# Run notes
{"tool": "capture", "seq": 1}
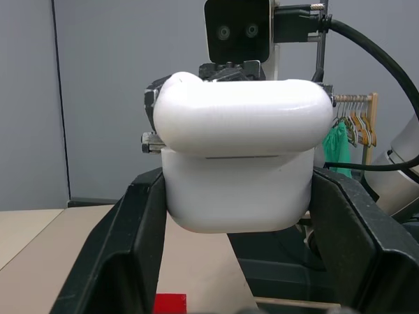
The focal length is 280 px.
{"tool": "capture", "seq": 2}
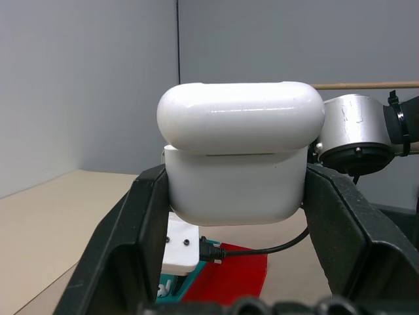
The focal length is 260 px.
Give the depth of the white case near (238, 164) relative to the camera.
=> From the viewpoint of this photo, the white case near (238, 164) is 8.5 cm away.
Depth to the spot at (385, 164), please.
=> The depth of the spot at (385, 164) is 24.3 cm.
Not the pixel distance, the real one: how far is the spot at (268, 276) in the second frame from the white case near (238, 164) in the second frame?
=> The estimated distance from the white case near (238, 164) in the second frame to the spot at (268, 276) in the second frame is 30.6 cm.
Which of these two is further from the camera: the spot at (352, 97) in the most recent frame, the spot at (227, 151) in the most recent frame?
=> Between the spot at (352, 97) in the most recent frame and the spot at (227, 151) in the most recent frame, the one lying at greater depth is the spot at (352, 97) in the most recent frame.
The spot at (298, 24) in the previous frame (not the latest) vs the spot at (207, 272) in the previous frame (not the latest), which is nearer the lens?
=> Looking at the spot at (298, 24) in the previous frame (not the latest) and the spot at (207, 272) in the previous frame (not the latest), the camera sits closer to the spot at (298, 24) in the previous frame (not the latest).
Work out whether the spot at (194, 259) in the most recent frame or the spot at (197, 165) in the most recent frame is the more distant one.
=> Of the spot at (194, 259) in the most recent frame and the spot at (197, 165) in the most recent frame, the more distant from the viewpoint is the spot at (194, 259) in the most recent frame.
